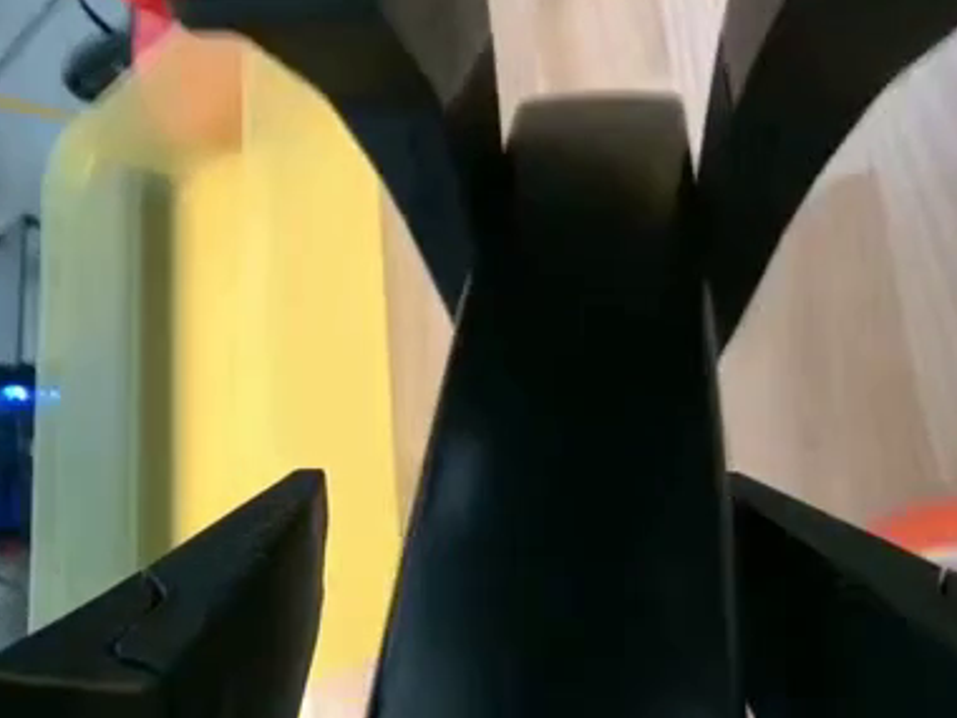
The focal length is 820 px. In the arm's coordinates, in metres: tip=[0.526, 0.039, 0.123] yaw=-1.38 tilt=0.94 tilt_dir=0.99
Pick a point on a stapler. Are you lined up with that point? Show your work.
Stapler: at (588, 396)
Where the gripper would land if lowered vertically: (834, 521)
Gap right in the picture ≈ 0.020 m (measured parallel to the ground, though from here the point appears left of the landing spot)
Gap up in the picture ≈ 0.009 m
Picture right, in the arm's axes = (cos(yaw), sin(yaw)) = (cos(-1.38), sin(-1.38)) = (0.190, -0.982)
Picture up, in the arm's axes = (-sin(yaw), cos(yaw)) = (0.982, 0.190)
Move = gap right × picture right + gap up × picture up = 0.020 × (0.190, -0.982) + 0.009 × (0.982, 0.190) = (0.013, -0.018) m
New position = tip + move = (0.526, 0.039) + (0.013, -0.018) = (0.539, 0.021) m
Distance to move = √(0.013² + (-0.018)²) = 0.022 m
Lined up (within 0.02 m)? 0.022 ≥ 0.02, so no
